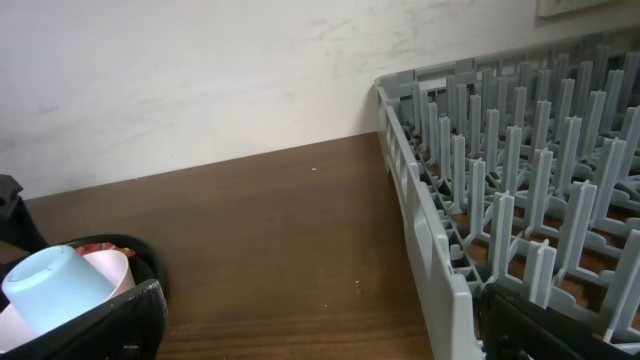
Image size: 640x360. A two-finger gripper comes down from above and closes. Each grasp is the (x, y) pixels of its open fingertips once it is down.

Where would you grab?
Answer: [[503, 264], [577, 290]]

